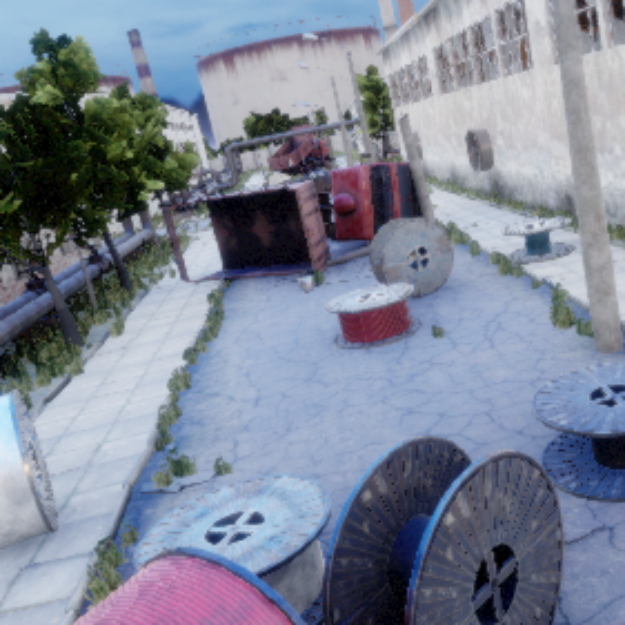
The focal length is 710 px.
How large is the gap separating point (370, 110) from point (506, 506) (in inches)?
2838

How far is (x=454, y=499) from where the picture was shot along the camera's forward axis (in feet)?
16.9

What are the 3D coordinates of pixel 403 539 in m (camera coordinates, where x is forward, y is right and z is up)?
(5.92, 0.80, -1.87)

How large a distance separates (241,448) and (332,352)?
439 cm

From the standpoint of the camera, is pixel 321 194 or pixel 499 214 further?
pixel 321 194

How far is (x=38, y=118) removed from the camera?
67.1 feet

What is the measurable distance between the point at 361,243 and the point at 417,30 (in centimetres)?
1945

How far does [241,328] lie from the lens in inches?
793

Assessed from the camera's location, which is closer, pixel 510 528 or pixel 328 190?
pixel 510 528

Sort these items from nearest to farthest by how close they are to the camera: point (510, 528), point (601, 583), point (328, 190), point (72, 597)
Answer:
point (510, 528)
point (601, 583)
point (72, 597)
point (328, 190)

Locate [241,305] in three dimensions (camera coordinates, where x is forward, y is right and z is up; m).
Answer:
(22.95, -2.04, 0.26)

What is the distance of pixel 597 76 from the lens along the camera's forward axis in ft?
63.8

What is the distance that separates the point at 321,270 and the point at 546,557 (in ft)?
62.6

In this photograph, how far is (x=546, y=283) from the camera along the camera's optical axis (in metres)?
17.0

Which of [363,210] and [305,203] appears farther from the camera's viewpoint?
[363,210]

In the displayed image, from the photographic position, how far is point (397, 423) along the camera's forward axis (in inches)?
452

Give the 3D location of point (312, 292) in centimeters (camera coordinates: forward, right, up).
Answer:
(2248, 16, 67)

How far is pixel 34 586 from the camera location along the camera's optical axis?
955 cm

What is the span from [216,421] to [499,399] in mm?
5301

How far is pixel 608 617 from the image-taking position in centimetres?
625

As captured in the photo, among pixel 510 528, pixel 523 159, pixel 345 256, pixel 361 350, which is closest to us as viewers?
pixel 510 528

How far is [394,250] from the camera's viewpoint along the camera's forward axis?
18317mm

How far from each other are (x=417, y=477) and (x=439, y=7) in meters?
34.5
